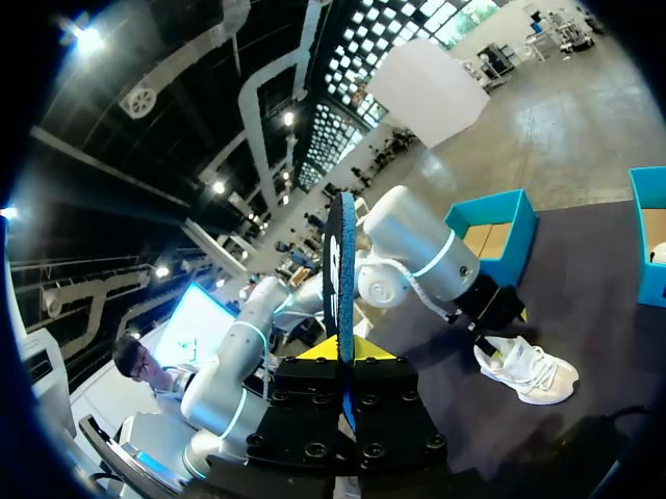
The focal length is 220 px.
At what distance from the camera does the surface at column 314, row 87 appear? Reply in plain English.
Approximately 5.94 m.
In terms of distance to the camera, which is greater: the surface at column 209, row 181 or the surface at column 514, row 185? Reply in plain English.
The surface at column 209, row 181 is further.
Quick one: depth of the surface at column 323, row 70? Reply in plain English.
Approximately 5.20 m.
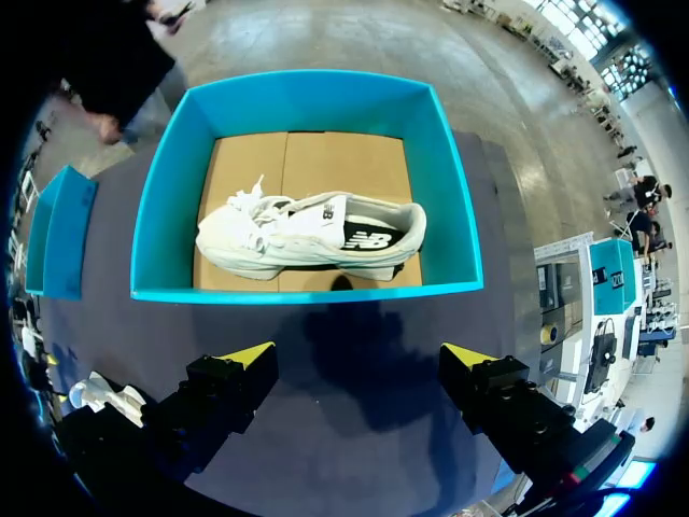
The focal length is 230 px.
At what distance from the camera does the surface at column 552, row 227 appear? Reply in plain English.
Approximately 1.51 m.
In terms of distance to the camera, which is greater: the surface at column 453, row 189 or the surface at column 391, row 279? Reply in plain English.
The surface at column 391, row 279 is further.
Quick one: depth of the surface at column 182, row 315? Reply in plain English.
Approximately 0.27 m.
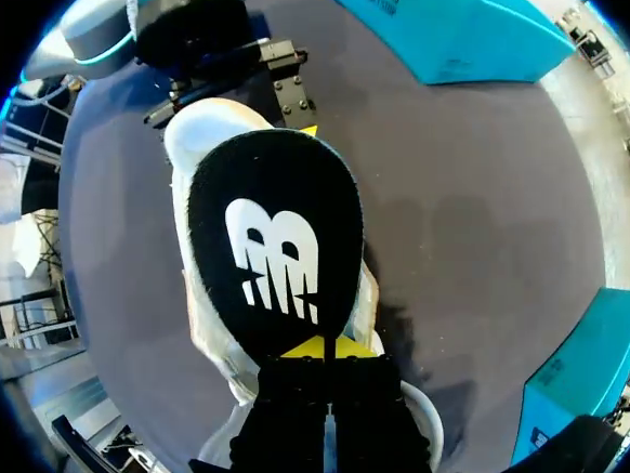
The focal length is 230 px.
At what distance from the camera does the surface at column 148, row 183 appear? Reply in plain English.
Approximately 0.21 m.
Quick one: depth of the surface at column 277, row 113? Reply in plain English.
Approximately 0.20 m.
